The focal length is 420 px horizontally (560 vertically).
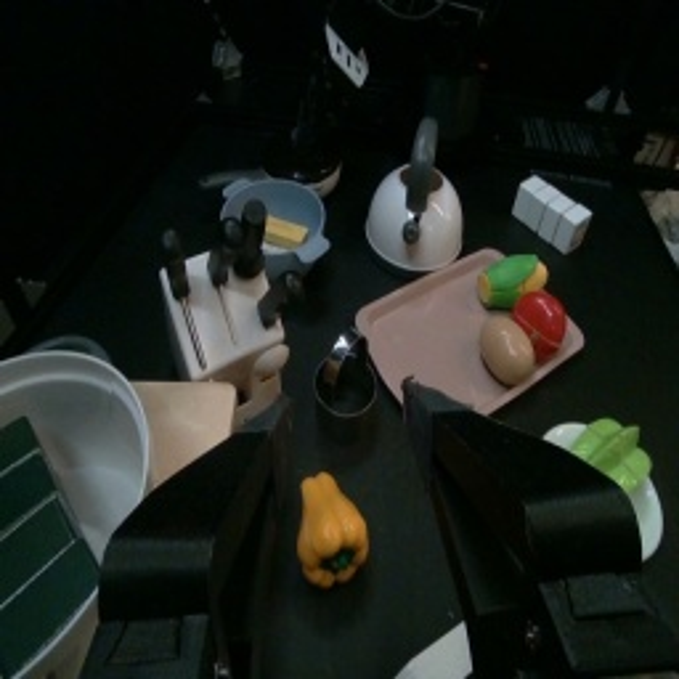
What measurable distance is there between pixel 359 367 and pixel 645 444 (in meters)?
0.29

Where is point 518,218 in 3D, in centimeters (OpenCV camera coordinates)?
(26.2, -13.7, 61.1)

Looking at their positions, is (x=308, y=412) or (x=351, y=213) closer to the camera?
(x=308, y=412)

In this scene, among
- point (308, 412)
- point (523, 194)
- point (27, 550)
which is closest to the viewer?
point (27, 550)

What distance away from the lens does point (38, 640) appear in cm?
19.2

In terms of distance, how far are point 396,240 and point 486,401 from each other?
188mm

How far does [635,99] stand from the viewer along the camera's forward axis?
75.6 cm

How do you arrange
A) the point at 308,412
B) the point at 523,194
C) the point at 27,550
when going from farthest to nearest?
the point at 523,194
the point at 308,412
the point at 27,550

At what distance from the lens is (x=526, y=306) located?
1.452 feet

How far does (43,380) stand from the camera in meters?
0.26

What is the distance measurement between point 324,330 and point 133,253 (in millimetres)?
274

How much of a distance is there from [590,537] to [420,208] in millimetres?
445

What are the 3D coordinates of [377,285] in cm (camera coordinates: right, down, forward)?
(4.6, -5.3, 51.7)

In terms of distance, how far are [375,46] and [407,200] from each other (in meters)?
0.37

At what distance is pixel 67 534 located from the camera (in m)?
0.22

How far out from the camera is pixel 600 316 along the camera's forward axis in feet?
1.64

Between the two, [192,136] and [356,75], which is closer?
[356,75]

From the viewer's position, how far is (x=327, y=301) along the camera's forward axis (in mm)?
496

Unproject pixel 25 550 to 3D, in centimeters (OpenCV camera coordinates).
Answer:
(-16.4, 8.1, 21.4)

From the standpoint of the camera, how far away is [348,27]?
505 millimetres

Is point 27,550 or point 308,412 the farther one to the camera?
point 308,412

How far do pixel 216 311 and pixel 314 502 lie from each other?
13.0 centimetres

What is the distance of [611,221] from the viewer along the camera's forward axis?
61.3cm
